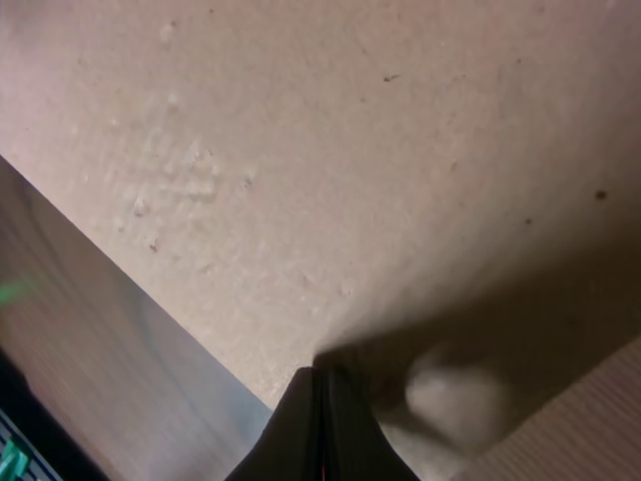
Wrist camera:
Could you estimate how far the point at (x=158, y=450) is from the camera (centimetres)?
Looks like 29.6 centimetres.
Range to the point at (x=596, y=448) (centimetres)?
Its depth is about 17.5 centimetres.
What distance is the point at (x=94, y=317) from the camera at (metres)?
0.289 metres from the camera.
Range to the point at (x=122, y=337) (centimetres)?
I'd estimate 28.2 centimetres.
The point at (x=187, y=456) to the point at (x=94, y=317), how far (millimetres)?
About 111 millimetres.
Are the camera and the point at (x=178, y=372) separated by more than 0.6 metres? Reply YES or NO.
NO
